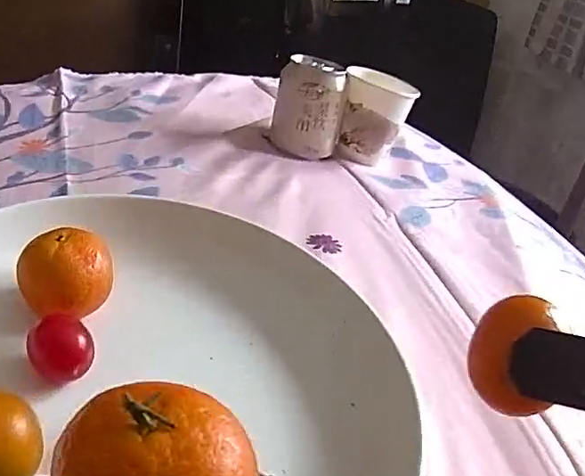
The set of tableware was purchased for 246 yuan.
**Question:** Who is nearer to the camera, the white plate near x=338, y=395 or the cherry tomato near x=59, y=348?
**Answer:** the cherry tomato

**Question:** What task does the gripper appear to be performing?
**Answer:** Moving a small orange fruit

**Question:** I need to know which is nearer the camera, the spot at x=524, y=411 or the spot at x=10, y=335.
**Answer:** the spot at x=524, y=411

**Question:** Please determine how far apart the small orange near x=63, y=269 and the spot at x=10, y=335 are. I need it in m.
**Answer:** 0.044 m

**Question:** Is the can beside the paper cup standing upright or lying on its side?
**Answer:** Standing upright

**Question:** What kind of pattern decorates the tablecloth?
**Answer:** Flowers and leafy branches

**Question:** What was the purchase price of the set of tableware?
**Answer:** 246 yuan

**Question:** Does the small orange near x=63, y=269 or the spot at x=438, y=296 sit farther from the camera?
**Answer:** the spot at x=438, y=296

